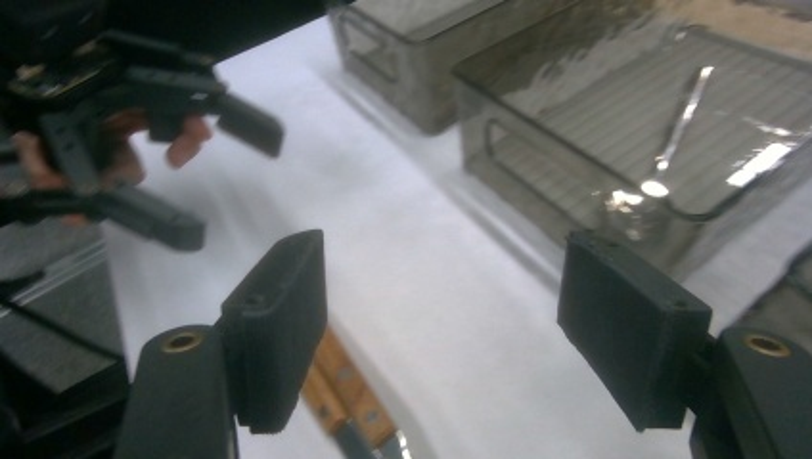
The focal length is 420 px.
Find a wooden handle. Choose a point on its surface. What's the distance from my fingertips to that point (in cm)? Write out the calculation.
Where the fingertips would meet: at (438, 254), depth ≈ 11.2 cm
Wooden handle: at (345, 379), depth ≈ 19.7 cm
Forward = object depth - fingertip depth = 19.7 - 11.2 = 8.5 cm
Right of the fingertips ≈ -3.7 cm
Down from the fingertips ≈ 6.5 cm
Straight-line distance = sqrt(forward^2 + right^2 + down^2) = sqrt(8.5^2 + (-3.7)^2 + 6.5^2) = 11.3 cm
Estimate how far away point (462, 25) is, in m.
0.269
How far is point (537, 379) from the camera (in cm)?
20.1
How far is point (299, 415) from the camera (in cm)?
20.7
